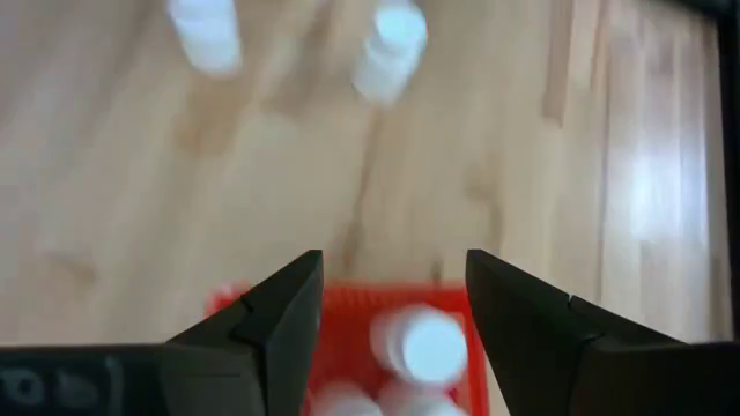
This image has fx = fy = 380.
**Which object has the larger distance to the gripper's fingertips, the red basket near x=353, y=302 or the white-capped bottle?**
the white-capped bottle

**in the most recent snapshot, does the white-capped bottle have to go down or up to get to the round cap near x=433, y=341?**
down

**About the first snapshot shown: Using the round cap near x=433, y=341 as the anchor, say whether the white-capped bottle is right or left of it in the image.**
left

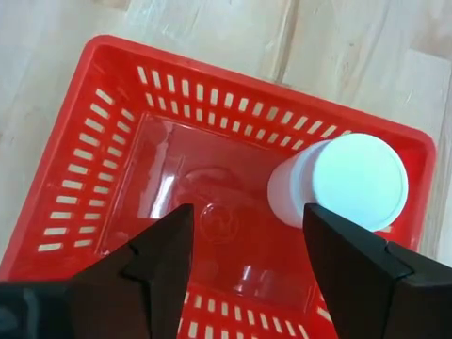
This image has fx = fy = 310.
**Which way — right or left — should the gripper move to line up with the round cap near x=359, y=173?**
right

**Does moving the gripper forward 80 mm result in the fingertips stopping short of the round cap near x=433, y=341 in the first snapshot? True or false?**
false

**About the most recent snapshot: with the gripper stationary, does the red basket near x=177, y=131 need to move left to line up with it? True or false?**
false

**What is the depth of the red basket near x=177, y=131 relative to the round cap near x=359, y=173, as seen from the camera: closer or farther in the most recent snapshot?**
farther

